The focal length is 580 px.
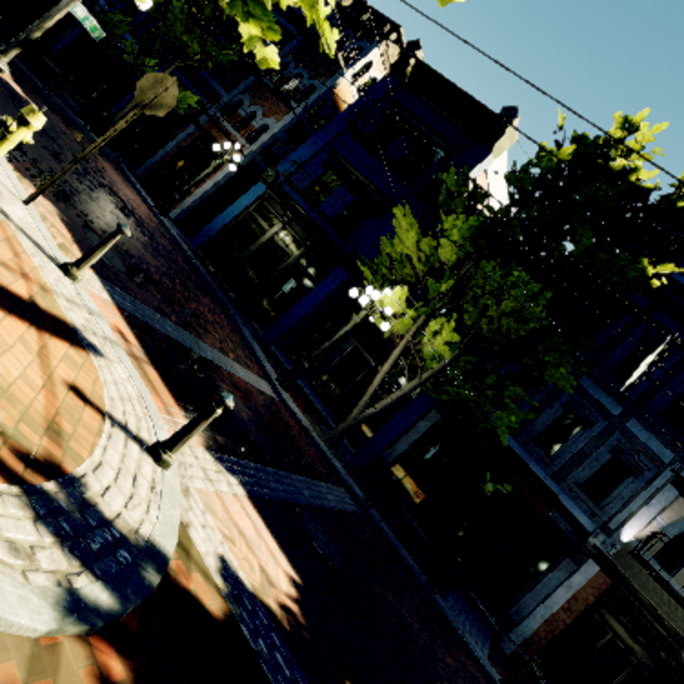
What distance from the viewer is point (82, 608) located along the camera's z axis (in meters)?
3.28

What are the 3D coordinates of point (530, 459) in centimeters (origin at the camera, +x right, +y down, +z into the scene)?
(511, 310, 1658)

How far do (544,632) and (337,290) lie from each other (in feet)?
36.0

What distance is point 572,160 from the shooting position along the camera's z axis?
15.2 m

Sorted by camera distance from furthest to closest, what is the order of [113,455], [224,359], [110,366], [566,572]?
[566,572]
[224,359]
[110,366]
[113,455]

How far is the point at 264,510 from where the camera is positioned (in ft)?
24.0

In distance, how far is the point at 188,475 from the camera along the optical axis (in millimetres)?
5957

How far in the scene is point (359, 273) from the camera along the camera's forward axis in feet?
62.7

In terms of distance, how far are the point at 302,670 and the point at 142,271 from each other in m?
7.95

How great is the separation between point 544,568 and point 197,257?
1411cm

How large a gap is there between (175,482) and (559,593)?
1308 cm

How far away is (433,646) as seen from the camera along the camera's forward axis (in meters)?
9.88

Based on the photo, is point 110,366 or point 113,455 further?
point 110,366

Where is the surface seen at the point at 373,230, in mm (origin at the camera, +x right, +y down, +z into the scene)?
(1072, -3961, 19940)

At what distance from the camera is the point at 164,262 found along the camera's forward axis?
46.1ft

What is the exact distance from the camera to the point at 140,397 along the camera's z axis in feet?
20.4

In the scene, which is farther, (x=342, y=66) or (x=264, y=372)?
(x=342, y=66)

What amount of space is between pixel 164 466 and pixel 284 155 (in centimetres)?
2082

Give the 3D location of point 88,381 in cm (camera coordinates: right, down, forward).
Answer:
(-236, 34, 540)

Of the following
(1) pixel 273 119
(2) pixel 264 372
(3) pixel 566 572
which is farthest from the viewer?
(1) pixel 273 119

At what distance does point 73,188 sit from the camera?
1107 centimetres

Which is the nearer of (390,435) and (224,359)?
(224,359)

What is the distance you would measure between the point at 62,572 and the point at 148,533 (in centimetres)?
110
